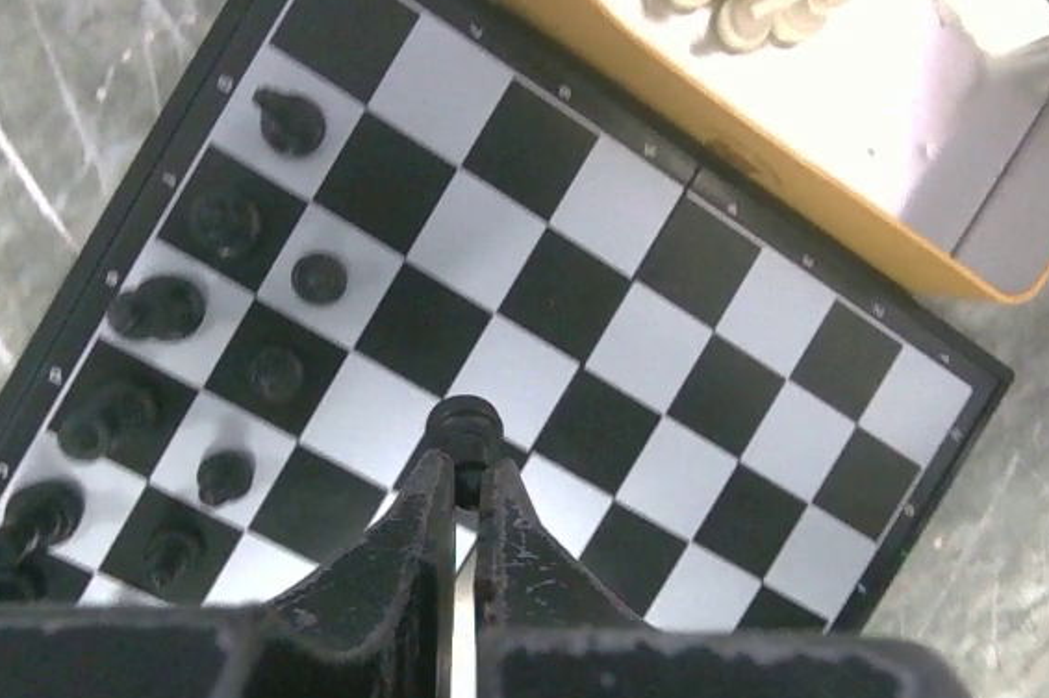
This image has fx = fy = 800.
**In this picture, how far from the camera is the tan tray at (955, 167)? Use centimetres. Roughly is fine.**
28 centimetres

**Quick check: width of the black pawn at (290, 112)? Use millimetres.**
18 millimetres

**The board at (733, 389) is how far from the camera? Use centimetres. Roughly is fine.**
26 centimetres

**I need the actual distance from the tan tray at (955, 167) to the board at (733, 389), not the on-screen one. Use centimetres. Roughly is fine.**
12 centimetres

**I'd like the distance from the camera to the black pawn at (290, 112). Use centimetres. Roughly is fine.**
22 centimetres

